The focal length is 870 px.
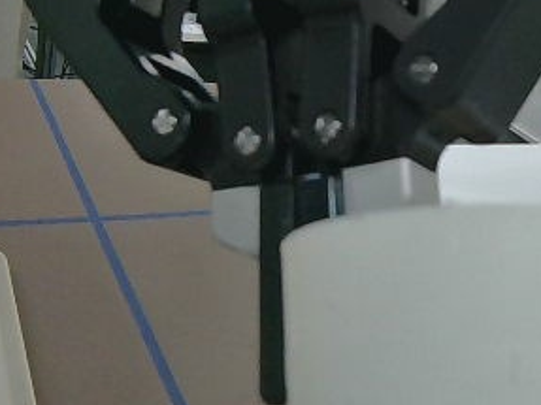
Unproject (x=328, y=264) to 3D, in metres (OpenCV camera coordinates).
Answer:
(0.008, 0.009, 0.126)

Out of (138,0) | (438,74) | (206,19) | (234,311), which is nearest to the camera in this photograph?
(438,74)

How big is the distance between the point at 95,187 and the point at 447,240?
3.010 ft

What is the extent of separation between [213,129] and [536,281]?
0.308 ft

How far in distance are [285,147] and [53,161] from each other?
916 mm

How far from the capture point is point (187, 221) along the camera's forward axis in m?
0.971

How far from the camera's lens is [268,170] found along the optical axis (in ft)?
0.566

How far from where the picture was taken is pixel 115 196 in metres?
0.995

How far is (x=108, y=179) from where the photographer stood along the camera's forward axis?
1.028 metres

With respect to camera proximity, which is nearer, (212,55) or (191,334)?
(212,55)

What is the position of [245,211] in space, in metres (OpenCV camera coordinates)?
(-0.005, 0.002, 0.175)

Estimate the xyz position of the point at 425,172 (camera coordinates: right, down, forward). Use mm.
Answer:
(28, -5, 159)

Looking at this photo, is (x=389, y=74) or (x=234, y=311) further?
(x=234, y=311)

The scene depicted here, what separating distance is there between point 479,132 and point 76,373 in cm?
61.3

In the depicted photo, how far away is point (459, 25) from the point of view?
15.1 cm

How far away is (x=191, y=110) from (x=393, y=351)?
0.085 m

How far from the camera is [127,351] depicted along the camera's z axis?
75.9cm

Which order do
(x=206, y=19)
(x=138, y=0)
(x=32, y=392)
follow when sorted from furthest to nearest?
(x=32, y=392), (x=138, y=0), (x=206, y=19)

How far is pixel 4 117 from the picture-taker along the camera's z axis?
1.136 m

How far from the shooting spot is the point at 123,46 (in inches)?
7.90

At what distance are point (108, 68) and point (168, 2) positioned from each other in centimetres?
2.5

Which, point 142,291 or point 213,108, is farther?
point 142,291

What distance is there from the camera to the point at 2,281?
2.664ft
